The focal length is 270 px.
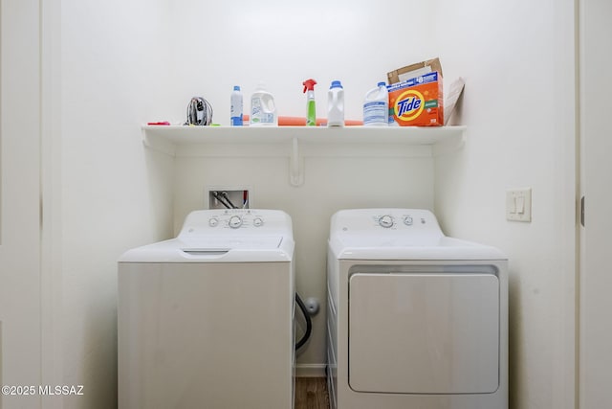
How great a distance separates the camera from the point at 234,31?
5.46ft

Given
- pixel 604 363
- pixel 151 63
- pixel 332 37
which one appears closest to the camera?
pixel 604 363

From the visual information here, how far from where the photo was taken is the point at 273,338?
930mm

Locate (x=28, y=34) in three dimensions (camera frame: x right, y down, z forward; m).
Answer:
(-0.81, -0.50, 0.78)

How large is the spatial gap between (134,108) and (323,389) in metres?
1.76

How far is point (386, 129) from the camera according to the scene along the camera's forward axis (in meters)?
1.32

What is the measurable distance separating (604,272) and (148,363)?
4.72 feet

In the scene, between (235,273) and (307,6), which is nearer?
(235,273)

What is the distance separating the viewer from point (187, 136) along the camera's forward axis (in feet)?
4.80

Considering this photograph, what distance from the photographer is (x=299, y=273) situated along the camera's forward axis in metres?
1.66

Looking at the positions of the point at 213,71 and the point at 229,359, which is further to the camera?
the point at 213,71

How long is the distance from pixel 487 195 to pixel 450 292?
501 millimetres

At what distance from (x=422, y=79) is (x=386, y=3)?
0.77 m

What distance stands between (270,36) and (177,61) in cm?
60

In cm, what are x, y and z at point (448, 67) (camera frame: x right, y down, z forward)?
(80, -77, 150)

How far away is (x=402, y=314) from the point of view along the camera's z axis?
0.93m

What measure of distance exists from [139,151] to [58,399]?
0.99 meters

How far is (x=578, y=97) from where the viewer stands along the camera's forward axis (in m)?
0.77

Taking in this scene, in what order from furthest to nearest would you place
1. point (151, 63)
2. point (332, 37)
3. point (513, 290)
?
point (332, 37) > point (151, 63) > point (513, 290)

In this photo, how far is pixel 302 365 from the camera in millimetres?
1622

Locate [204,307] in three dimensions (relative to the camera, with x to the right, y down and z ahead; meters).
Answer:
(-0.35, 0.36, 0.92)

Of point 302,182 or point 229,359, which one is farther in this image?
point 302,182

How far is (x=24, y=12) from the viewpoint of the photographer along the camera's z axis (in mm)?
779
